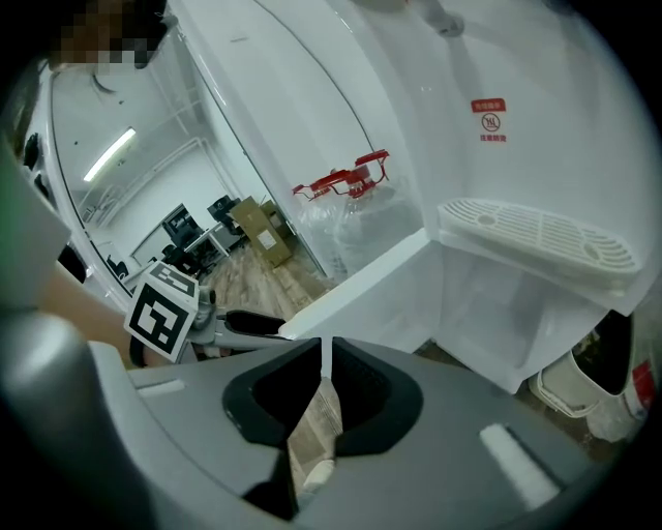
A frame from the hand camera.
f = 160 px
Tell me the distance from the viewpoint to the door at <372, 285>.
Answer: It's roughly 20.8 centimetres from the lens.
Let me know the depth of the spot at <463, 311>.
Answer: It's 26.4 centimetres away.
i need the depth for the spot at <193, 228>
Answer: That's 298.3 centimetres.
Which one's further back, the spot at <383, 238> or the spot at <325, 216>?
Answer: The spot at <325, 216>, by depth.
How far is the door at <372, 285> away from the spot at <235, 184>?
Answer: Best guess: 434.6 centimetres.
